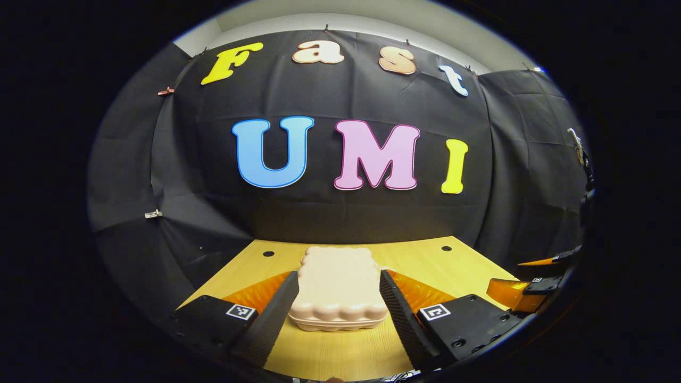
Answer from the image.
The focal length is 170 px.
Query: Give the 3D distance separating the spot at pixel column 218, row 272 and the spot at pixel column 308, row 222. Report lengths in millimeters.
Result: ~466 millimetres
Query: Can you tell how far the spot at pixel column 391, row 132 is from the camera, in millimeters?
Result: ~622 millimetres
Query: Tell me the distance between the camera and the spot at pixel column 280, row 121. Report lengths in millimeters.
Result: ~565 millimetres
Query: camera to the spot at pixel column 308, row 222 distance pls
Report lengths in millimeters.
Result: ~724 millimetres
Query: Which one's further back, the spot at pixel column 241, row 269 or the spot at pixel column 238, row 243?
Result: The spot at pixel column 238, row 243
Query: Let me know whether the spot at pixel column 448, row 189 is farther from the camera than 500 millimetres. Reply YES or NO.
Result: YES
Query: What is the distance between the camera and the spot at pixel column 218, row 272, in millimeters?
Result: ~473 millimetres
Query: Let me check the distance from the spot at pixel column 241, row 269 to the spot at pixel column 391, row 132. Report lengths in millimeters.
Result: ~866 millimetres
